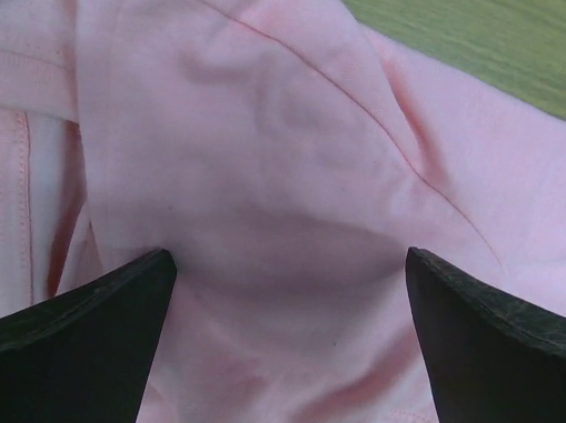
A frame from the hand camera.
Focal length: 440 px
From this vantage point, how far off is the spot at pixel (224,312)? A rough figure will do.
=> Depth: 152 mm.
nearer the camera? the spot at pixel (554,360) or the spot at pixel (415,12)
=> The spot at pixel (554,360) is closer to the camera.
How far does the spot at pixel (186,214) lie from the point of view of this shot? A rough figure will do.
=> 143 mm.
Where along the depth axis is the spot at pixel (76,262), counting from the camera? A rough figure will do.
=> Estimated at 142 mm.
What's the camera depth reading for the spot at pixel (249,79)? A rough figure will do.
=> 136 mm from the camera.
